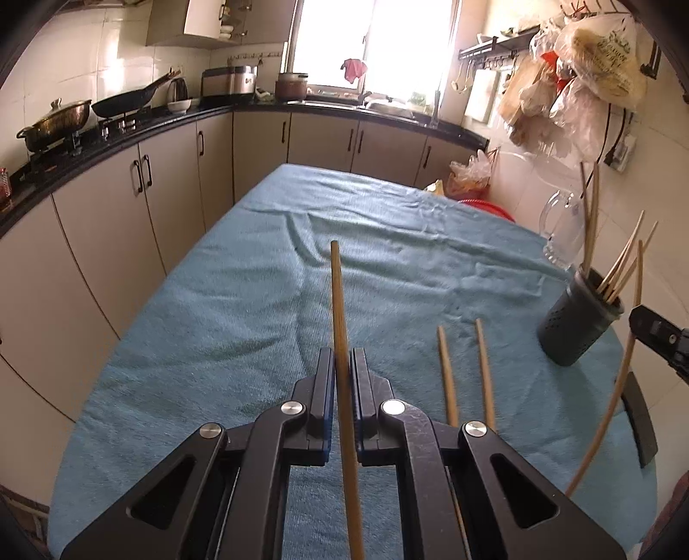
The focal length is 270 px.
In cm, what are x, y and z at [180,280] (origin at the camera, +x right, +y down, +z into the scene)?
(-16.1, -0.7, 22.8)

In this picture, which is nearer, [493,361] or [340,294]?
[340,294]

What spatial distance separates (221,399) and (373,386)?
123mm

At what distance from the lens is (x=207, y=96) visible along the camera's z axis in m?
1.081

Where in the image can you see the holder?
(575, 329)

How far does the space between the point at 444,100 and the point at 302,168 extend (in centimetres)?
157.2

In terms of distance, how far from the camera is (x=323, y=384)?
0.306ft

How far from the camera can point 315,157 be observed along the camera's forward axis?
4.402ft

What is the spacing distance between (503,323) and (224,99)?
63.91 inches

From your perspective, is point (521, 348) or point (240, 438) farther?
point (521, 348)

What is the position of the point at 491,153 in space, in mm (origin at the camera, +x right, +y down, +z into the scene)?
(764, -688, 1076)

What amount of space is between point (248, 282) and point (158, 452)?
17.4 centimetres

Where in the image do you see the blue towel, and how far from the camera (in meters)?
(224, 323), 0.205 meters

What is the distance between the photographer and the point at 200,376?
165mm

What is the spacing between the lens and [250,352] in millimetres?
192

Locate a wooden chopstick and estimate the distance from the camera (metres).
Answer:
(338, 301), 0.146 metres

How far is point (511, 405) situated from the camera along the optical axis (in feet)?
0.609

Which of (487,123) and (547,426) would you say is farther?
(487,123)

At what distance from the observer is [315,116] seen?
3.884 ft

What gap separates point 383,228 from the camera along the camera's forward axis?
363 mm
